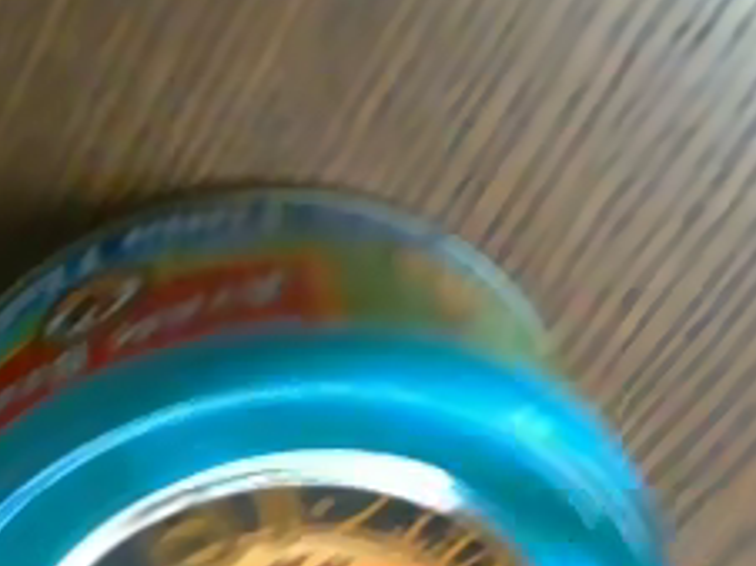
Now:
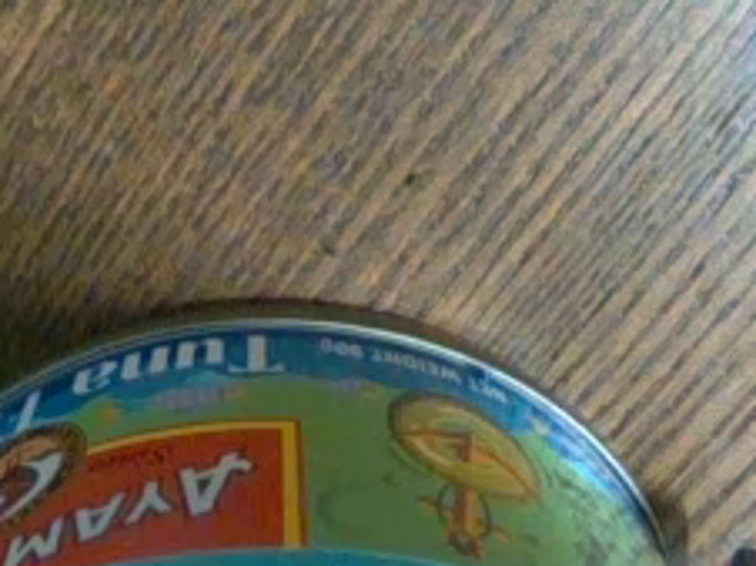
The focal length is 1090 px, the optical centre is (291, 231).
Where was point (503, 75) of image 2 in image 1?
[150, 61]
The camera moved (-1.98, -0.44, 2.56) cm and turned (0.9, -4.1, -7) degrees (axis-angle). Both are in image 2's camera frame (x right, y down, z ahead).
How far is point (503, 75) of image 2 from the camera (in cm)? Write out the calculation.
Same point in image 1: (150, 61)
Lens distortion: small
Without the rotation = (150, 61) rotated by (-0.9, 4.1, 7) degrees = (249, 68)
Shift in x = 249 - 503 = -254 px
Pixels from centre = 249 - 291 = -42 px
Depth = (focal length * move right - pixels from centre * move ahead) / shift = (1090 * (-1.98) - (-42) * 2.56) / (-254) = (-2158.2 - (-107.52)) / (-254) = -2050.68 / (-254) = 8.1 cm
